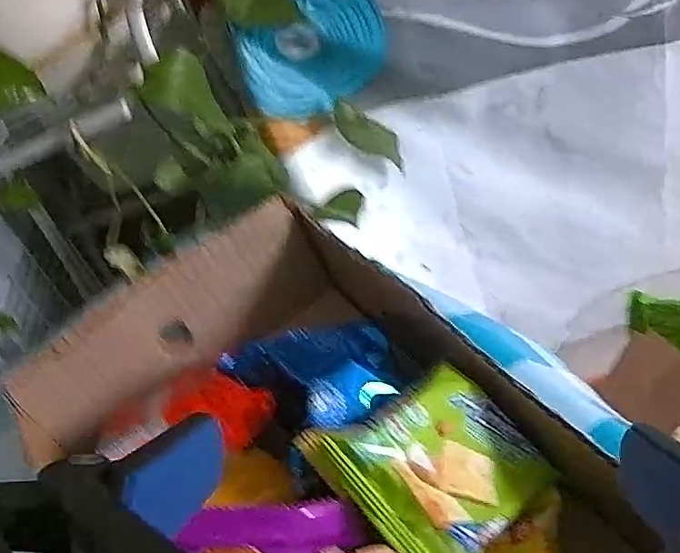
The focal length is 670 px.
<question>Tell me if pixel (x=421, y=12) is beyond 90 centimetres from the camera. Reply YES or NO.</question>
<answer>NO.</answer>
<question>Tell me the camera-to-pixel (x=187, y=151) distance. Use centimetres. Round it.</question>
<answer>43</answer>
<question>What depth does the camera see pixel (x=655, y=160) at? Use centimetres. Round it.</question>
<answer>51</answer>
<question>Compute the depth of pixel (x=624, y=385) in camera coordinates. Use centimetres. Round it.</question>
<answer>44</answer>
